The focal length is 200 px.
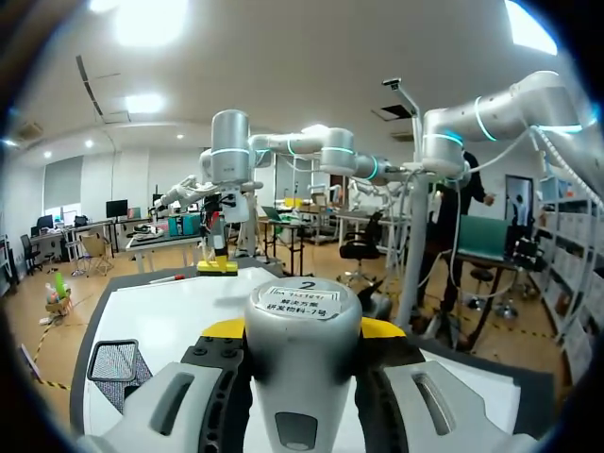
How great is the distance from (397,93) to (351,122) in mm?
3232

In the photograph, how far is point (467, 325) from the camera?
127.2 cm

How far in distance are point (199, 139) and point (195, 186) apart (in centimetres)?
254.2

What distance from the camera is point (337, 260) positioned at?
337.7cm

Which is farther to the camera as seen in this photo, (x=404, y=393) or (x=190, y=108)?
(x=190, y=108)

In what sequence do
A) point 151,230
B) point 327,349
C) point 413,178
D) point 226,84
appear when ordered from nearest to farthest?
point 327,349 < point 413,178 < point 151,230 < point 226,84

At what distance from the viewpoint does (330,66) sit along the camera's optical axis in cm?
172.0

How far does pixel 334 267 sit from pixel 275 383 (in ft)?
10.002

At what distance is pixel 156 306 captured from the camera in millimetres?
400

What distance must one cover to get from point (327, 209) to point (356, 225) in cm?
78.4

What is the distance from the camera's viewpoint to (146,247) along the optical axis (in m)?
1.126

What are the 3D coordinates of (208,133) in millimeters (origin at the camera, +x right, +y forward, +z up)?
(-2164, 3585, 2200)

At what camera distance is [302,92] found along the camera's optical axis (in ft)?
7.936

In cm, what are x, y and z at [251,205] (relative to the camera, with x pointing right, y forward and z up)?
(-68.1, 237.0, 35.2)

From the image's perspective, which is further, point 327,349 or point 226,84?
point 226,84

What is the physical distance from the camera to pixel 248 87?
215.4 cm

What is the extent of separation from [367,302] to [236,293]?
3.215 ft

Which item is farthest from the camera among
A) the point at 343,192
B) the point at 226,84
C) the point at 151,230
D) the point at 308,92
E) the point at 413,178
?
the point at 343,192

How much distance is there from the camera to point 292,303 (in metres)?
0.075

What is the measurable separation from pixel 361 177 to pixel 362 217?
2.539 m

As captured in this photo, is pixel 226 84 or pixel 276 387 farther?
pixel 226 84

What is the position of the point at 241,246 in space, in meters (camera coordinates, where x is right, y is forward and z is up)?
(-0.840, 2.451, -0.164)

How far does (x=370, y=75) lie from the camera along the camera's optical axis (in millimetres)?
1789
